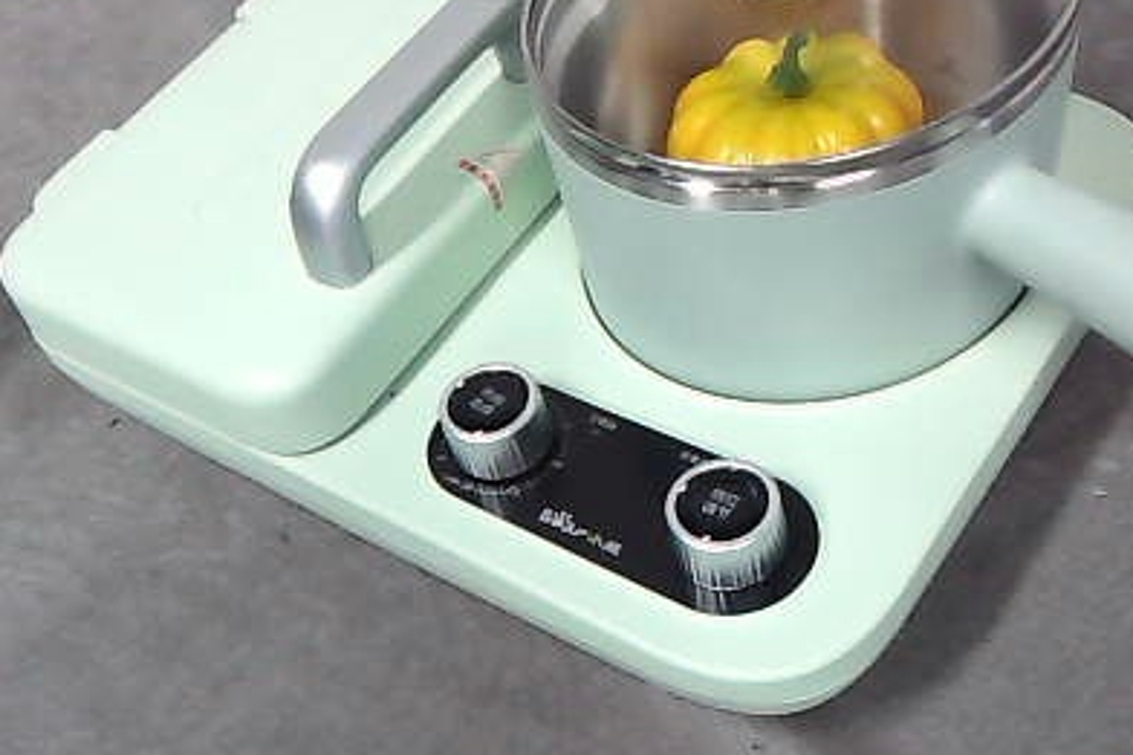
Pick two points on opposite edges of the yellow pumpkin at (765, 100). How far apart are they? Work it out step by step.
Actual size ≈ 7.2 cm
Endpoints: (676, 111), (911, 82)
Size in pixels = √((911 - 676)² + (111 - 82)²) = 237 px
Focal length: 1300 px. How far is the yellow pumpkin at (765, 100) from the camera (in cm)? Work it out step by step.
Distance = focal length × actual size / size in pixels = 1300 × 7.2 / 237 = 39.5 cm
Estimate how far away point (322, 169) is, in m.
0.41
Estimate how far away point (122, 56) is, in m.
0.71
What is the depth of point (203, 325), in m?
0.44
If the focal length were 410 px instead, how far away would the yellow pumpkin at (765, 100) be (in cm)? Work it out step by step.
Distance = focal length × actual size / size in pixels = 410 × 7.2 / 237 = 12.5 cm
